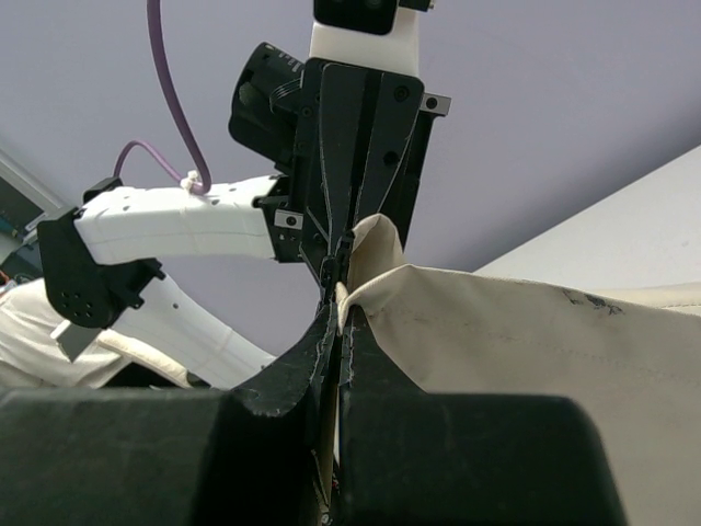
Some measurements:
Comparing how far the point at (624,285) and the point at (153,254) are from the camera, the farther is the point at (624,285).
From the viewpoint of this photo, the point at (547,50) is 0.559 m away.
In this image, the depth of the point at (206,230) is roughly 0.358 m.
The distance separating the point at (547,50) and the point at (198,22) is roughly 0.466 m.
